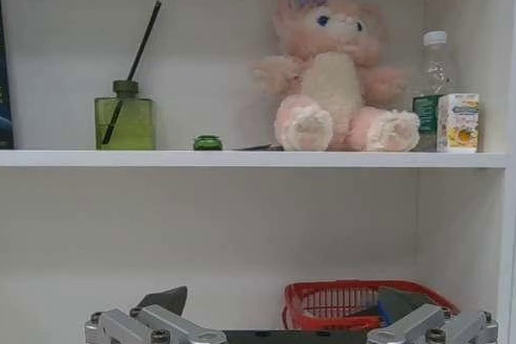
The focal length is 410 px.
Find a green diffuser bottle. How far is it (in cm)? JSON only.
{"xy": [125, 120], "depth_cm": 66.6}
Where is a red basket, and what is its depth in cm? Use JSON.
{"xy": [318, 304], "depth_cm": 74.9}
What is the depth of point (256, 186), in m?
0.730
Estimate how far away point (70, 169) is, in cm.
70.1
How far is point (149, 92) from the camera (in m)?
0.701
